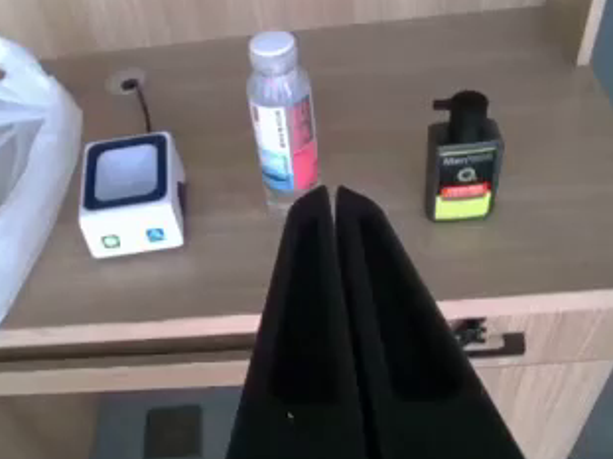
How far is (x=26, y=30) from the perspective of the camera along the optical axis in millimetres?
816

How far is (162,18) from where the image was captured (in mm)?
809

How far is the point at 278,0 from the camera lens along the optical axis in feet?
2.603

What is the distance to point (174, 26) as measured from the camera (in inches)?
32.15

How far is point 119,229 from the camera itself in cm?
60.4

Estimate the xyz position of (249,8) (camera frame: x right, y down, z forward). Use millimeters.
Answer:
(-71, -275, 799)

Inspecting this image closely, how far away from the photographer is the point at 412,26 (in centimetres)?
82.7

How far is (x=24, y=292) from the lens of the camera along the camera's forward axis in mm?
610

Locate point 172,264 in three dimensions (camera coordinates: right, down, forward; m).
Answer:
(-0.130, 0.034, 0.617)

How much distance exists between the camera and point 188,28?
0.819 meters

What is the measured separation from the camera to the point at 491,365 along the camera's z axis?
0.676m

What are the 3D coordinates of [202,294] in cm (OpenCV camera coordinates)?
(-9.7, 6.0, 59.3)
